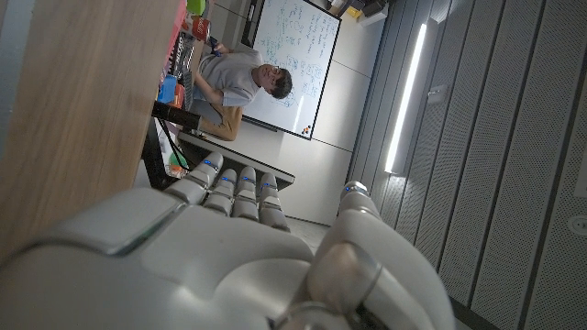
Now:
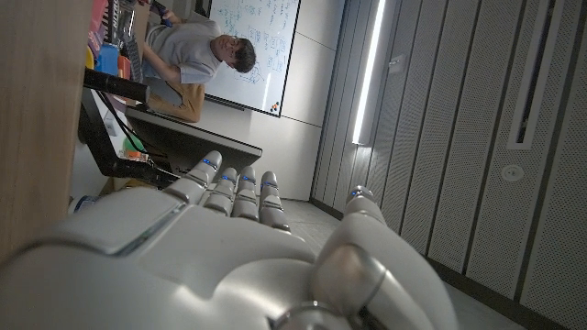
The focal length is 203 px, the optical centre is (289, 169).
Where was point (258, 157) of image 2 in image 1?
[289, 183]
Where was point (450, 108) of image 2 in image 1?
[500, 144]
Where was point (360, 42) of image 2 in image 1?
[397, 70]
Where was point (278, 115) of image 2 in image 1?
[309, 137]
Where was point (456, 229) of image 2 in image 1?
[507, 283]
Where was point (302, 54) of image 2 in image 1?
[336, 80]
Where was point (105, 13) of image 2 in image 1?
[172, 51]
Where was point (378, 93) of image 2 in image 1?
[415, 122]
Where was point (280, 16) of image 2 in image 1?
[317, 45]
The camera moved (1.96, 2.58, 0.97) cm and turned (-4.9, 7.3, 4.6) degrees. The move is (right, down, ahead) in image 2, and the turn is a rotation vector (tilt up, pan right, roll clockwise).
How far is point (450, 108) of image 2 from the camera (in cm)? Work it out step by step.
Match in image 1: (500, 144)
Lens distortion: small
With the camera's turn undone = (500, 144) rotated by (4.9, -7.3, -4.6) degrees = (452, 116)
Parallax in y = 116 − 108 = 8 px, too small to triangulate
Estimated depth ≈ 122.4 cm
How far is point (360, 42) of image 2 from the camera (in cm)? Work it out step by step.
Match in image 1: (397, 70)
Lens distortion: small, but non-square pixels can throw off triangulation
Estimated depth ≈ 203.9 cm
